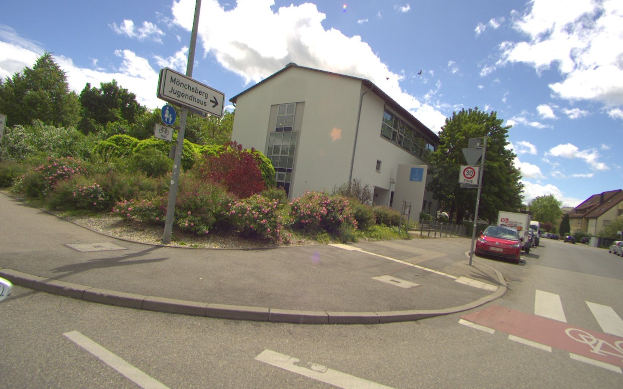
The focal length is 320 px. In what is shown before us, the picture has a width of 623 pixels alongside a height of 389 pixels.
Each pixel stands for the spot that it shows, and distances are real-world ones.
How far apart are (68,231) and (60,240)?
1290 mm

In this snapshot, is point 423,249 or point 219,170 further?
point 423,249

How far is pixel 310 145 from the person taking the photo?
2835 centimetres

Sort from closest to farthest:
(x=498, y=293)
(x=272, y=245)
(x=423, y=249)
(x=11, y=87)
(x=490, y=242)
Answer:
(x=498, y=293)
(x=272, y=245)
(x=423, y=249)
(x=490, y=242)
(x=11, y=87)

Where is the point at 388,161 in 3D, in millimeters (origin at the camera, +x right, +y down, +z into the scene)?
(7243, -3843, 30727)

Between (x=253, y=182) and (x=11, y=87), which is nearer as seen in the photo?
(x=253, y=182)

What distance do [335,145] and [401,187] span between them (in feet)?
28.2

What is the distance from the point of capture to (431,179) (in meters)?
40.7

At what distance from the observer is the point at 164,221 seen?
8559 mm

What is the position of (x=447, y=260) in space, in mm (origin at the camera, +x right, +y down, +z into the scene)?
(4603, 1872, 10951)

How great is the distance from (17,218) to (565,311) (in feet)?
45.4

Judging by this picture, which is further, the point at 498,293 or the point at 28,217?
the point at 28,217

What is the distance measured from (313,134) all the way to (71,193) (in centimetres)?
2002

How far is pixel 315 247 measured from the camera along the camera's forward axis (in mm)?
9543

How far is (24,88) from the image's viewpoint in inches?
981

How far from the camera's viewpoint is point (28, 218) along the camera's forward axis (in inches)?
364

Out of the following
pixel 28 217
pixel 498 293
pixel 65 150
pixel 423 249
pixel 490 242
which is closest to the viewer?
pixel 498 293

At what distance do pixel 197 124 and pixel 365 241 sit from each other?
76.8 ft

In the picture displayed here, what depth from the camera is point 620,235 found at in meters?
55.7

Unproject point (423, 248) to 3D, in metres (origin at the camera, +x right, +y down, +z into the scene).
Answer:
(4.74, 1.84, 13.64)

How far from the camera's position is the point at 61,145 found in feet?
72.2

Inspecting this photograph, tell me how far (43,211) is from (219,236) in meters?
7.35

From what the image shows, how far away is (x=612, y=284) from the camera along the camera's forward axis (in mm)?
11763
